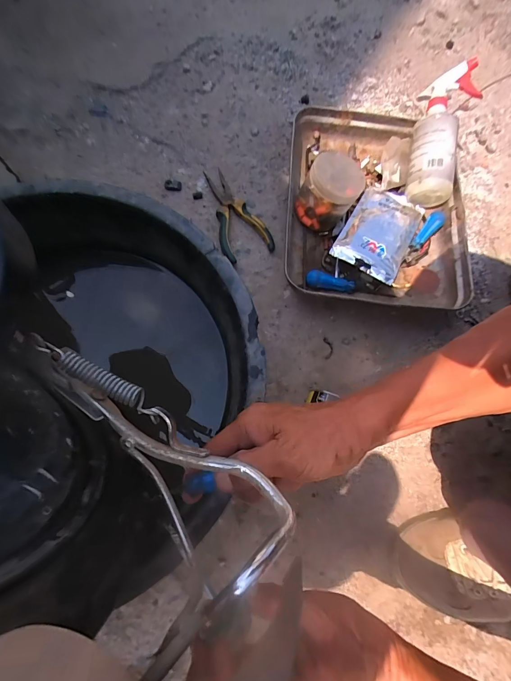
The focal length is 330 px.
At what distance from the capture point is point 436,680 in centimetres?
24.0

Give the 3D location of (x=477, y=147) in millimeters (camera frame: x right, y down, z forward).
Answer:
(437, -381, 642)

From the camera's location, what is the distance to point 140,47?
0.670 metres

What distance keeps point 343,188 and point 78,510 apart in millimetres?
506

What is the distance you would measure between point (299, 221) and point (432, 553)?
19.60 inches

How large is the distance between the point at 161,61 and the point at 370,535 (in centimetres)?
92.6

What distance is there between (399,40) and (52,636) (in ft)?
3.533

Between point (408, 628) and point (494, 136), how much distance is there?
84.7cm

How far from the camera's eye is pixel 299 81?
26.61 inches

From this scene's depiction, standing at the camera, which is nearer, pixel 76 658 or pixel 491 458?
pixel 76 658

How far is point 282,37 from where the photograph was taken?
0.701m

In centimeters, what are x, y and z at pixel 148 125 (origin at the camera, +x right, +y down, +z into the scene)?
(-20.2, -40.5, 61.5)

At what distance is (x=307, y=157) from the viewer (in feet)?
1.955

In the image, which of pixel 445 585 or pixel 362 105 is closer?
pixel 445 585

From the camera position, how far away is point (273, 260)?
0.547 m

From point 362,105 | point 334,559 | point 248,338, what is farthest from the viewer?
point 362,105

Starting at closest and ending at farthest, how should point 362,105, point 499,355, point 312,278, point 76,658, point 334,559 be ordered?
1. point 76,658
2. point 499,355
3. point 334,559
4. point 312,278
5. point 362,105

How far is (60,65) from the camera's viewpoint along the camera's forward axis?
0.651 meters

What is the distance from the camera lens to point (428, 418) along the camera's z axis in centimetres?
27.4

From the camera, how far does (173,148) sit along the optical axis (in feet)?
1.948

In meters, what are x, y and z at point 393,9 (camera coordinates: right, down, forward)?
(0.324, -0.779, 0.768)

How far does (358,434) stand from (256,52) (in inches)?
32.06
